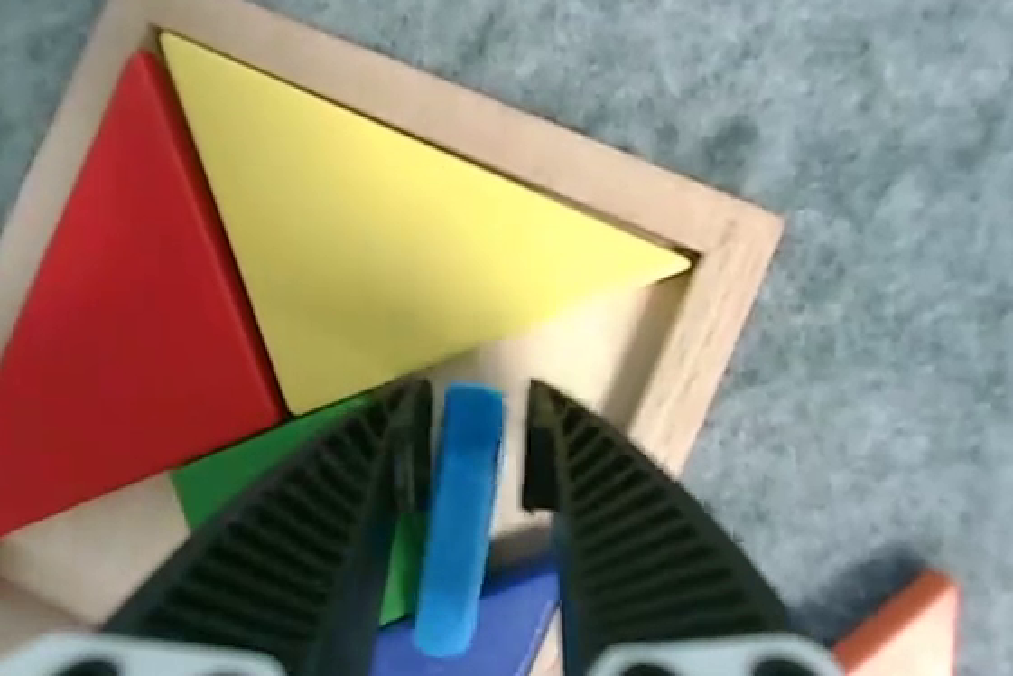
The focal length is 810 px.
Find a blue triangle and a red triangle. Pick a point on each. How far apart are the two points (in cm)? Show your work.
Blue triangle: pixel (519, 600), depth ≈ 12.9 cm
Red triangle: pixel (134, 371), depth ≈ 13.5 cm
Offset in the image plane ≈ 7.3 cm
Depth offset = 13.5 - 12.9 = 0.6 cm
Straight-line distance = √(offset in the image plane² + depth offset²) = √(7.3² + 0.6²) = 7.3 cm
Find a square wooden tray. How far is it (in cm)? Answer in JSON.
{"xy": [643, 353], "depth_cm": 13.5}
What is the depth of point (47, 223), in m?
0.139
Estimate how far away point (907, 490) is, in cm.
13.2
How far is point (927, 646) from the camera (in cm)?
12.4
